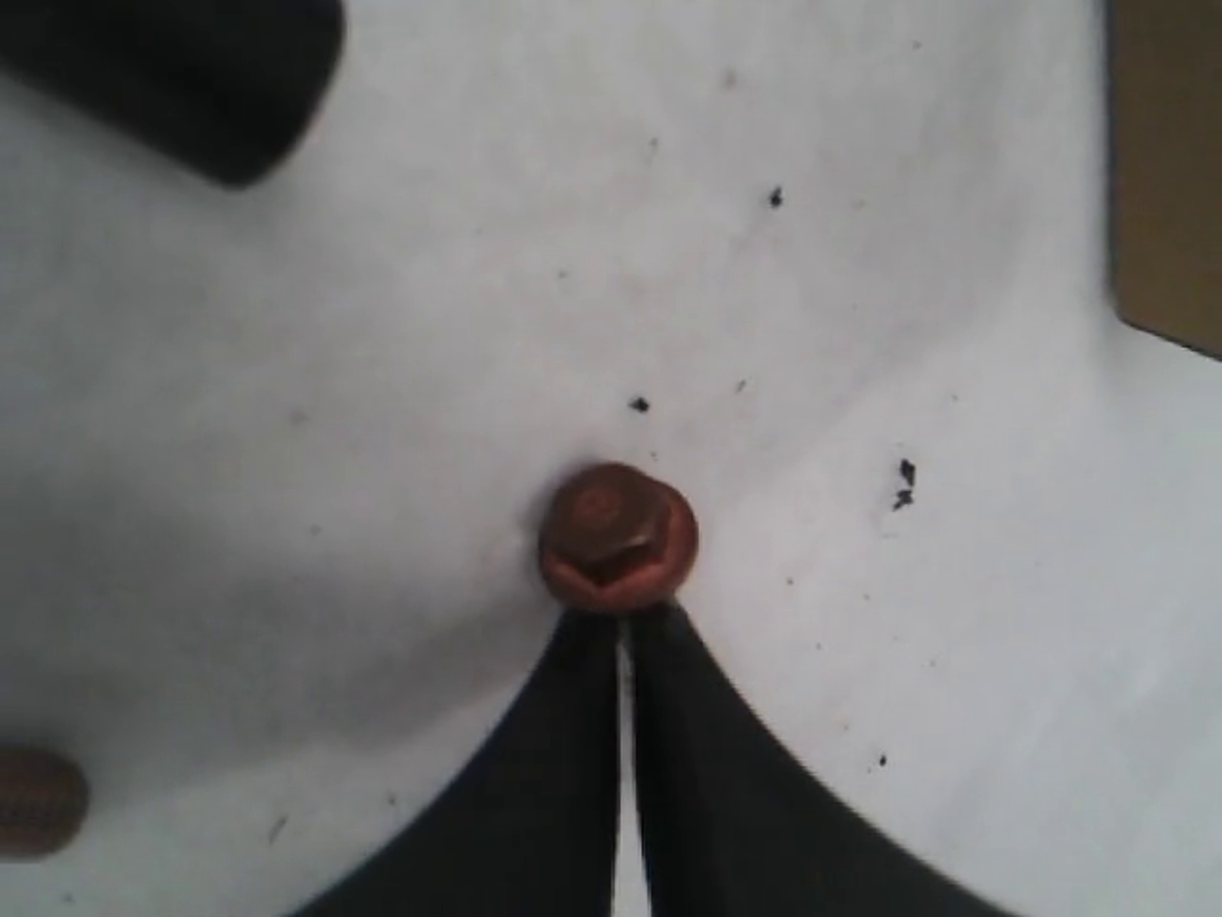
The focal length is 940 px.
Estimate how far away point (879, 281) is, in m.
0.139
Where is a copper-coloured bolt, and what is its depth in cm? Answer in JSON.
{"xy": [621, 535], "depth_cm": 11.2}
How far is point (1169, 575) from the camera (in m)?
0.276
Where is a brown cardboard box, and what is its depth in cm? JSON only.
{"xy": [1165, 39], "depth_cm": 13.7}
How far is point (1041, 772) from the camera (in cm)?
28.4
